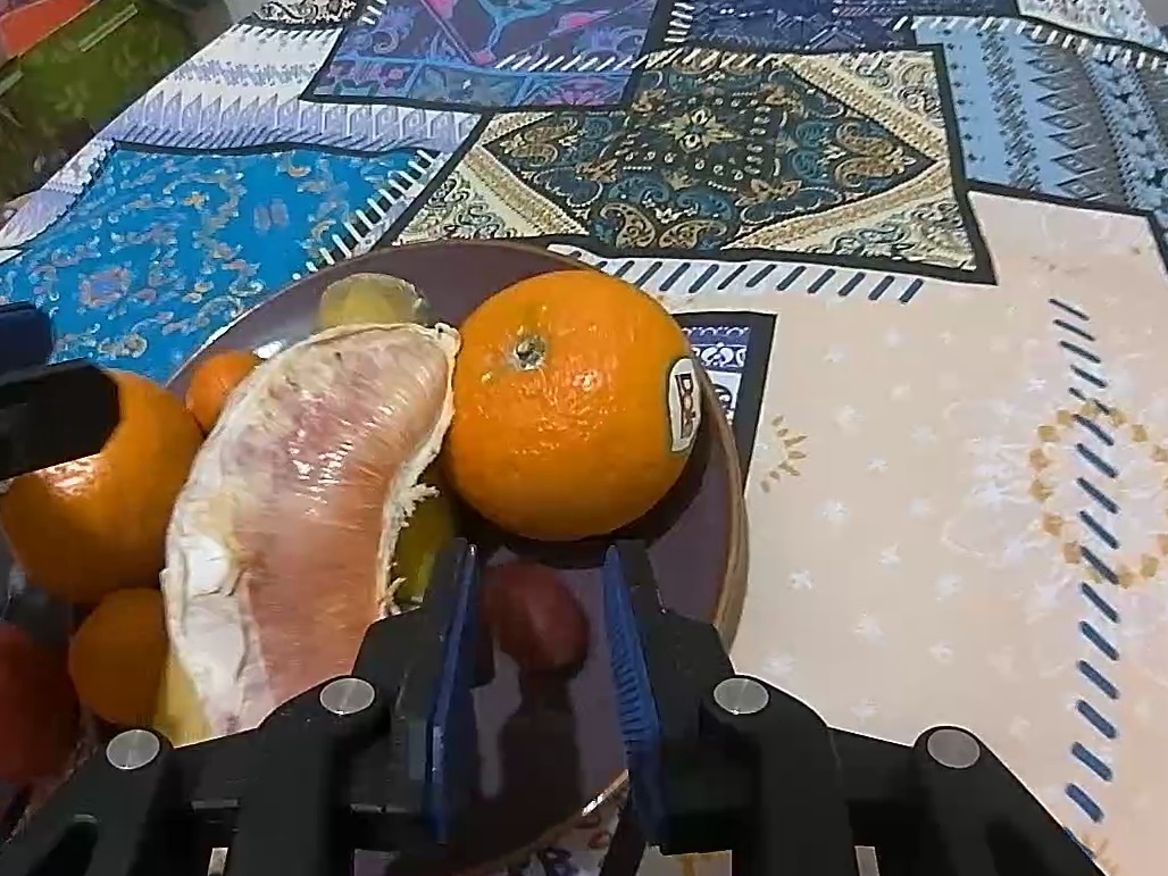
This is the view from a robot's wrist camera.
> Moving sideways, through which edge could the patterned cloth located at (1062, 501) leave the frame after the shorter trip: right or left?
Right
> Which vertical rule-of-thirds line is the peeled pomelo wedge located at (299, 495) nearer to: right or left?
Left
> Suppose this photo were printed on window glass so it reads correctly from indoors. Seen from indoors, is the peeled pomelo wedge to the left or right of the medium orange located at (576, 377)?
Left
